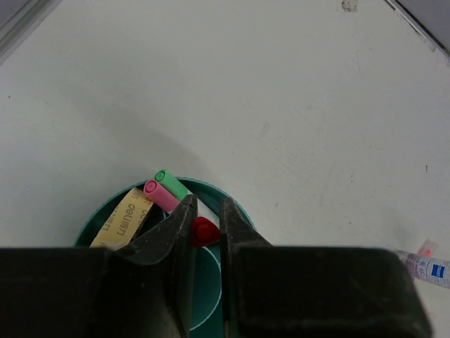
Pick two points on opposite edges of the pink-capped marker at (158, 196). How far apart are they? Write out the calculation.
Physical size ≈ 1.2 cm
Edges: (154, 202), (165, 189)
Apparent size = √((165 − 154)² + (202 − 189)²) = 17 px
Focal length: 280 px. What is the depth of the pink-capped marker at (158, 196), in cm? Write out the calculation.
Depth = focal length × physical size ÷ apparent size = 280 × 1.2 ÷ 17 = 19.8 cm
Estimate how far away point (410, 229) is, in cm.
39.7
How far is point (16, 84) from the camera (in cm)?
26.6
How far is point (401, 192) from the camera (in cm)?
39.7
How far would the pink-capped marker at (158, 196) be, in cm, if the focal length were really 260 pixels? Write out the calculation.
Depth = focal length × physical size ÷ apparent size = 260 × 1.2 ÷ 17 = 18.4 cm
